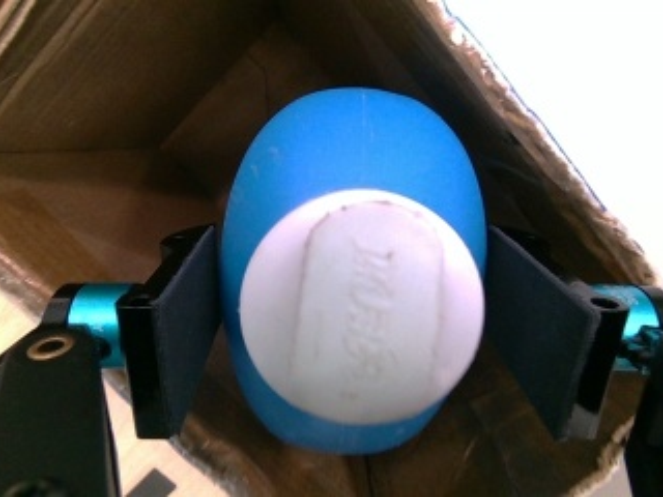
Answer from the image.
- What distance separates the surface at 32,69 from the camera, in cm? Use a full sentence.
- The distance between the lens and the surface at 32,69 is 9.2 cm.
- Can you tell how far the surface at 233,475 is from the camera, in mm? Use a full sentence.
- Along the camera's viewing axis, the surface at 233,475 is 86 mm out.
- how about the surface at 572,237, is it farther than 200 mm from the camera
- no
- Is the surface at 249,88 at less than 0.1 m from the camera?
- no
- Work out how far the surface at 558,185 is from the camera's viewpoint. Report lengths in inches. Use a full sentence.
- The z-distance from the camera to the surface at 558,185 is 3.5 in.
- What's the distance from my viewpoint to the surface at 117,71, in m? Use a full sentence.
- The surface at 117,71 appears at a camera distance of 0.129 m.
